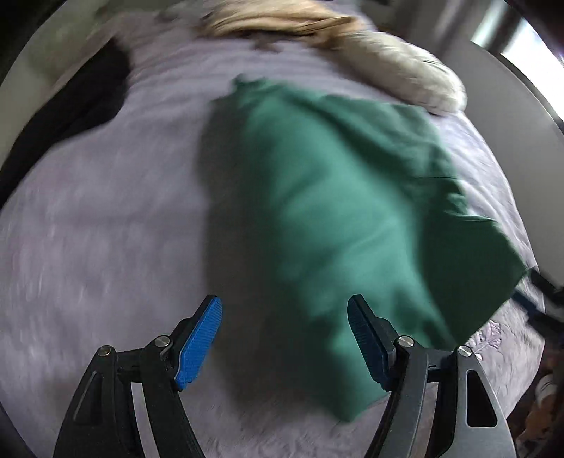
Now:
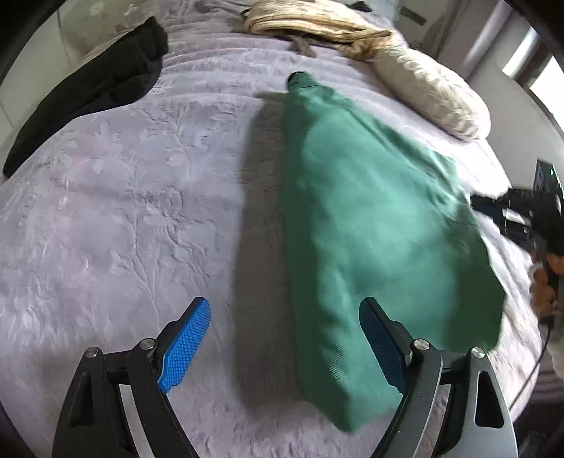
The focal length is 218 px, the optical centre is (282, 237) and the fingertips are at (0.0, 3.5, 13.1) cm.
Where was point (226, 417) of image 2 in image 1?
[232, 417]
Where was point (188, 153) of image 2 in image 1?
[161, 169]
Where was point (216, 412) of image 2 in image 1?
[221, 414]
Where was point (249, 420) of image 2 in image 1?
[253, 419]
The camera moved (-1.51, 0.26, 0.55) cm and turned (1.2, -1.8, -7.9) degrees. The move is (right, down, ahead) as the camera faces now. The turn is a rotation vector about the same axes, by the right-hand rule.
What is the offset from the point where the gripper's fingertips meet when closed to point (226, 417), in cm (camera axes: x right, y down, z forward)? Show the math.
Match in image 1: (232, 417)
Lens distortion: too large to triangulate
Estimated depth ≈ 12.5 cm
Right of the camera ≈ -4.5 cm
Down from the camera ≈ 14.3 cm
From the fingertips = (right, down, depth) − fingertips = (-4.5, 14.3, 12.5) − (0.0, 3.5, 13.1) = (-4.5, 10.8, -0.6) cm
Would closing now pinch that exact spot? no
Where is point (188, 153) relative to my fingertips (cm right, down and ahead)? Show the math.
Match in image 1: (161, 169)
Lens distortion: too large to triangulate
Estimated depth ≈ 21.4 cm
Right of the camera ≈ -10.6 cm
Down from the camera ≈ -9.4 cm
From the fingertips = (right, down, depth) − fingertips = (-10.6, -9.4, 21.4) − (0.0, 3.5, 13.1) = (-10.6, -12.9, 8.3) cm
Would closing now pinch that exact spot? no
